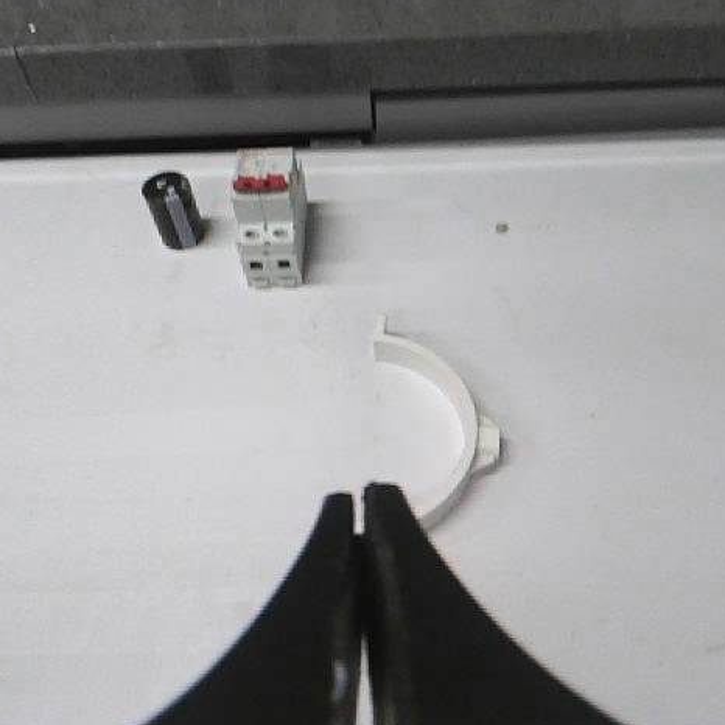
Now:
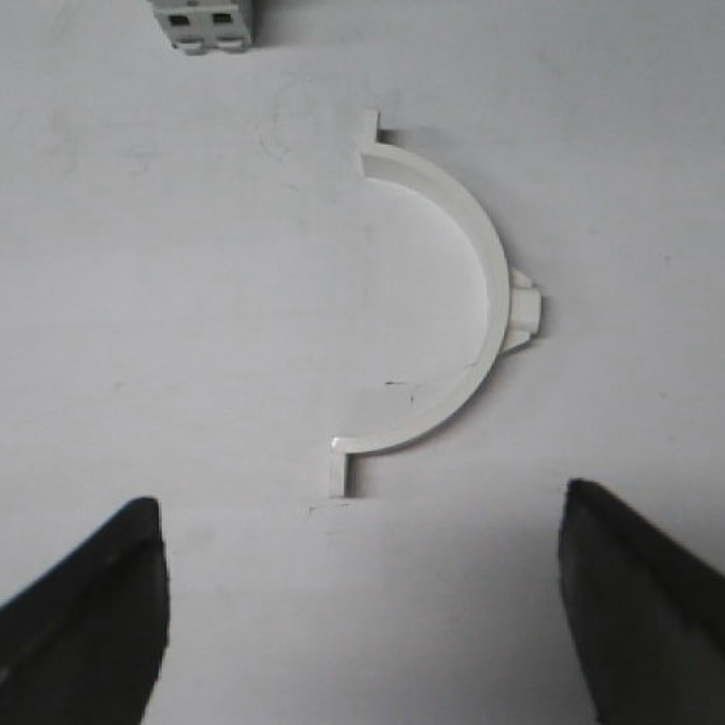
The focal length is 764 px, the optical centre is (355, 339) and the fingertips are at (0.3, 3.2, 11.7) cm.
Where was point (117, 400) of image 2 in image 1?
[189, 508]
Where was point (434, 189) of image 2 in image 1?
[425, 365]
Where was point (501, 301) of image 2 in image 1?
[471, 437]
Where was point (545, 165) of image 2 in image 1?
[502, 354]
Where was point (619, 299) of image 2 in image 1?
[559, 440]
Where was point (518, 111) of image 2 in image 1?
[482, 322]
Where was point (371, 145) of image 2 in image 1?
[380, 336]
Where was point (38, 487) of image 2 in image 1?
[121, 571]
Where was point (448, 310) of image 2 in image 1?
[434, 447]
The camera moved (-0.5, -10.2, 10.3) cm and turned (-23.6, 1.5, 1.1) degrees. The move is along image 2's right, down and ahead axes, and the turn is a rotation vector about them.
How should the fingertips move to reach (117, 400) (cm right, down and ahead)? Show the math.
Match in image 1: (189, 508)
Lens distortion: small
Corrected for the turn = (189, 508) rotated by (23.6, -1.5, -1.1) degrees = (169, 192)
Disparity in y = 192 − 400 = -208 px
Pixels from centre = 192 − 339 = -147 px
Depth = (focal length × move down − pixels from centre × move ahead) ÷ disparity = (764 × (-10.2) − (-147) × 10.3) ÷ (-208) = (-7792.8 − (-1514.1)) ÷ (-208) = -6278.7 ÷ (-208) = 30.2 cm
Right of the camera = (x − centre x) × depth ÷ focal length = (117 − 355) × 30.2 ÷ 764 = -9.4 cm
Down from the camera = (y − centre y) × depth ÷ focal length = (400 − 339) × 30.2 ÷ 764 = 2.4 cm
From the fingertips = (right, down, depth) − fingertips = (-9.4, 2.4, 30.2) − (0.3, 3.2, 11.7) = (-9.7, -0.8, 18.5) cm
If I closed now, would that point be between the fingertips? no
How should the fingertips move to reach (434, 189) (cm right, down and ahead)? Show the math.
Match in image 1: (425, 365)
Lens distortion: small
Corrected for the turn = (425, 365) rotated by (23.6, -1.5, -1.1) degrees = (406, 35)
Disparity in y = 35 − 189 = -154 px
Pixels from centre = 35 − 339 = -304 px
Depth = (focal length × move down − pixels from centre × move ahead) ÷ disparity = (764 × (-10.2) − (-304) × 10.3) ÷ (-154) = (-7792.8 − (-3131.2)) ÷ (-154) = -4661.6 ÷ (-154) = 30.3 cm
Right of the camera = (x − centre x) × depth ÷ focal length = (434 − 355) × 30.3 ÷ 764 = 3.1 cm
Down from the camera = (y − centre y) × depth ÷ focal length = (189 − 339) × 30.3 ÷ 764 = -5.9 cm
From the fingertips = (right, down, depth) − fingertips = (3.1, -5.9, 30.3) − (0.3, 3.2, 11.7) = (2.8, -9.1, 18.6) cm
If I closed now, would that point be between the fingertips? no
